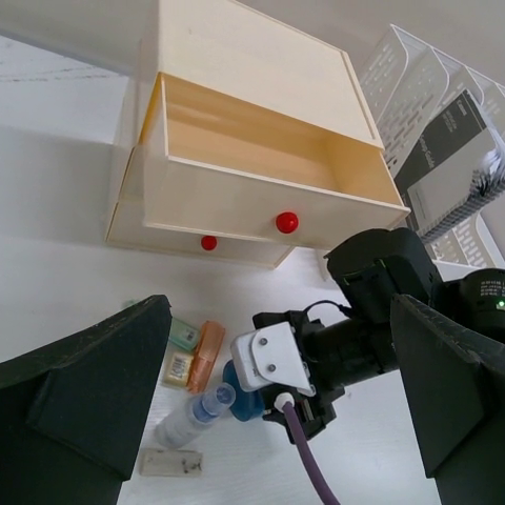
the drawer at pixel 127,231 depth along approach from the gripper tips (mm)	232
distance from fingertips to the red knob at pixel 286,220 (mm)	197
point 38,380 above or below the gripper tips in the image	below
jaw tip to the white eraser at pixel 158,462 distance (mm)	307
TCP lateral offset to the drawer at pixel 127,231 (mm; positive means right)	-179
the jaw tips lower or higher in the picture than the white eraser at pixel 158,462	higher
